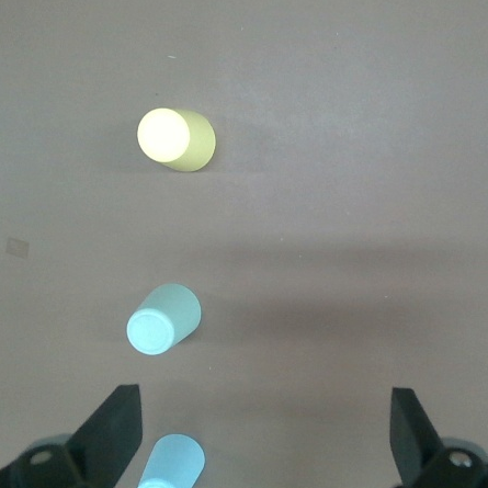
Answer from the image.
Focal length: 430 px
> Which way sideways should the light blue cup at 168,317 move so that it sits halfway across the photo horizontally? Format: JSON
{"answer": "right"}
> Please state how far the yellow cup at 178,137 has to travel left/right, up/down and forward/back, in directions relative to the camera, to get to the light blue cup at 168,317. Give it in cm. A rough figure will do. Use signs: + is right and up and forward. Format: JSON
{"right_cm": -2, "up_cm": -20, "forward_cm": 4}
